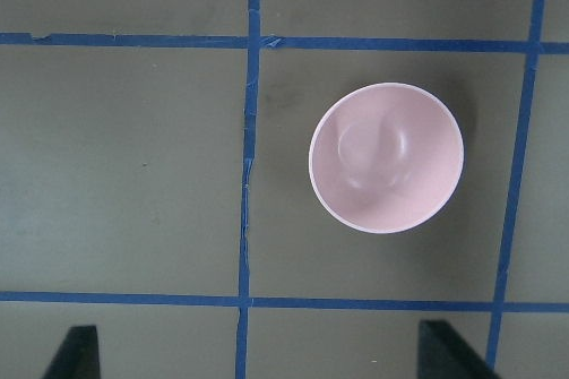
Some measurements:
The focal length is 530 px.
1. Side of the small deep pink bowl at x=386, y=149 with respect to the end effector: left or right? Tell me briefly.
Looks like right.
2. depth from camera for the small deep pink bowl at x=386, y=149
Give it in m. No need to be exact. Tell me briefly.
Maybe 0.46 m.
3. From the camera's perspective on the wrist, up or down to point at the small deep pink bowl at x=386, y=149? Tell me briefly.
Should be up.
